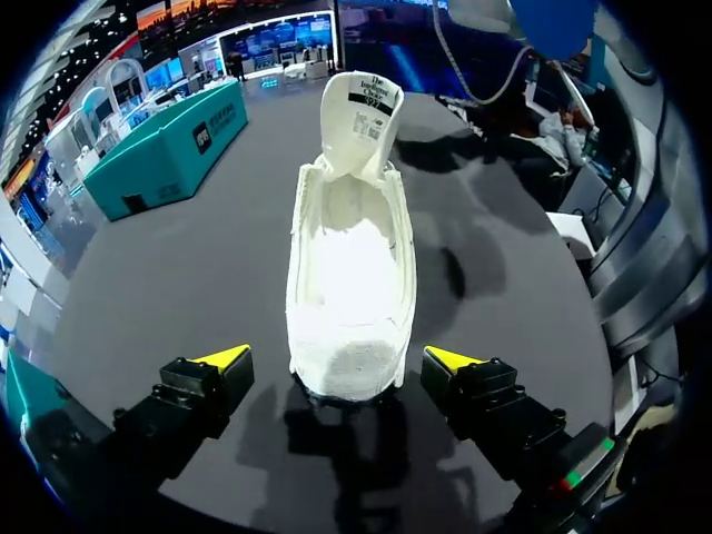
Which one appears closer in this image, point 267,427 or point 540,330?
point 267,427

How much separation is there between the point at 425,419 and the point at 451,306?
0.108m

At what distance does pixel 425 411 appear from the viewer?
6.20 inches

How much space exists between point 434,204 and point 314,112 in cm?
46.1

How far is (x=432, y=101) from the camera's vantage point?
628mm

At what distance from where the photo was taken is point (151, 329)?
0.199 metres

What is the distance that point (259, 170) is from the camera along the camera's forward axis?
0.362 metres

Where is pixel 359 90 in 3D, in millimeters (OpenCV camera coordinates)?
(8, -125, 133)

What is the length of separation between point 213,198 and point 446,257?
0.353m

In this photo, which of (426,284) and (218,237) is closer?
(426,284)

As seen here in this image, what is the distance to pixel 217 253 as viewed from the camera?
0.259 metres

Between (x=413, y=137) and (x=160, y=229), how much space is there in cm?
50.8

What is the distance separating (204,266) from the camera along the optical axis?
9.81 inches

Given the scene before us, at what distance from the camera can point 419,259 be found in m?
0.242

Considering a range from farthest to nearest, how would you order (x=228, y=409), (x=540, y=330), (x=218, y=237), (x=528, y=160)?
1. (x=528, y=160)
2. (x=218, y=237)
3. (x=540, y=330)
4. (x=228, y=409)

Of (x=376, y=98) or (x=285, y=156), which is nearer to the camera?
(x=376, y=98)

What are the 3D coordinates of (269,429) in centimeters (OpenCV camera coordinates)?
(-6.5, 13.4, 15.1)

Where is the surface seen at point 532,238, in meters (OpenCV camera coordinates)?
(0.259, -0.039, 0.256)

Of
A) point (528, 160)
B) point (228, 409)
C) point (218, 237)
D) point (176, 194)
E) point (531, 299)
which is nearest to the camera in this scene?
point (228, 409)

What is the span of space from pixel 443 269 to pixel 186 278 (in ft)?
0.979

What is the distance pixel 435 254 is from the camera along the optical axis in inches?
9.67

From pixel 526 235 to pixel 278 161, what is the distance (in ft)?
1.366

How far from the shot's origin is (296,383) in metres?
0.177
